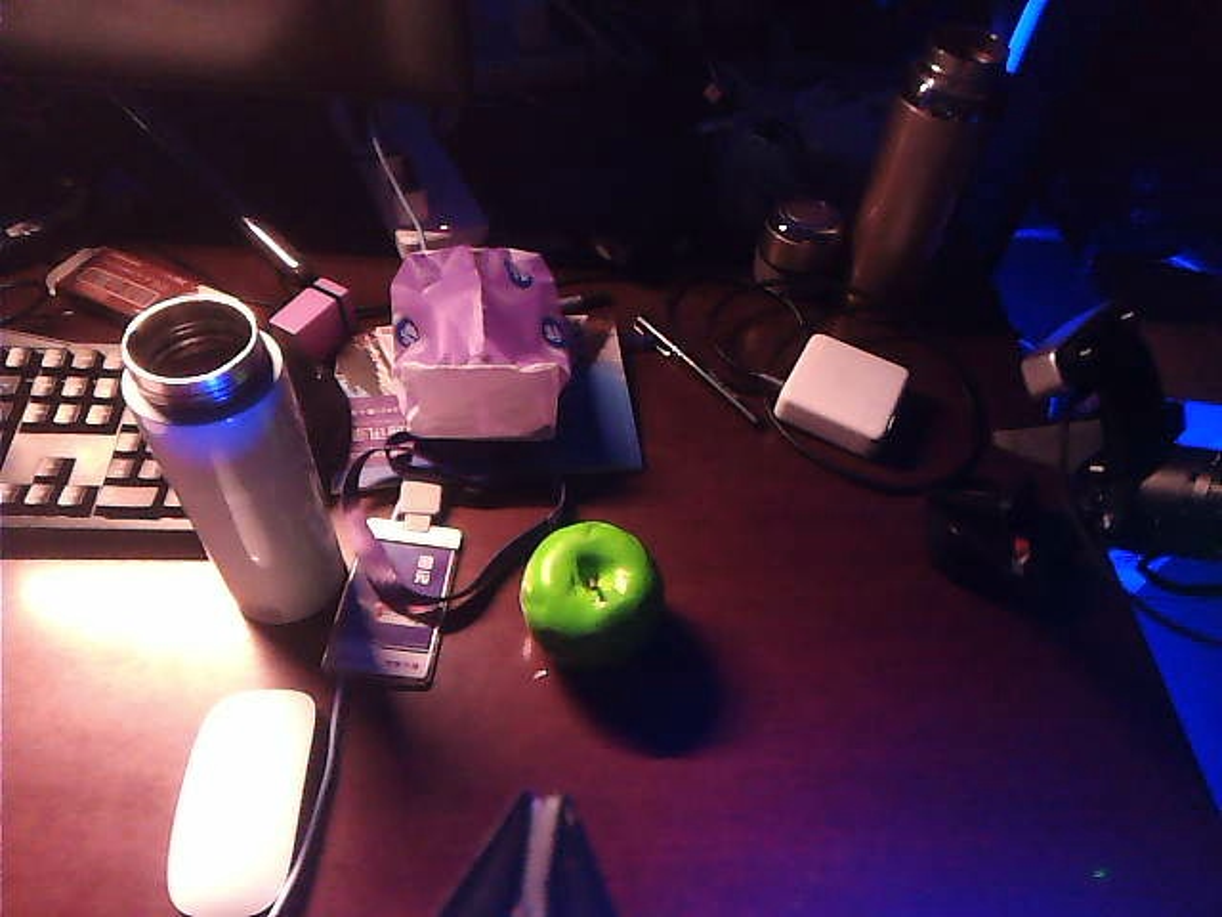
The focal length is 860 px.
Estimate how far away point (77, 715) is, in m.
0.469
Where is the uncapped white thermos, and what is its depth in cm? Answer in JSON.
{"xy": [231, 461], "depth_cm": 39.7}
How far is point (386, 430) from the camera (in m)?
0.601
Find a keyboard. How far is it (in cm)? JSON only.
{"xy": [67, 449], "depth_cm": 54.6}
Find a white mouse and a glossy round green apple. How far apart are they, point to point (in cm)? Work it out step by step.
White mouse: at (239, 799), depth ≈ 43.6 cm
Glossy round green apple: at (594, 587), depth ≈ 47.2 cm
Difference in the image plane ≈ 20.2 cm
Depth difference = 47.2 - 43.6 = 3.6 cm
Distance = √(difference in the image plane² + depth difference²) = √(20.2² + 3.6²) = 20.5 cm
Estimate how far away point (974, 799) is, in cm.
47.8
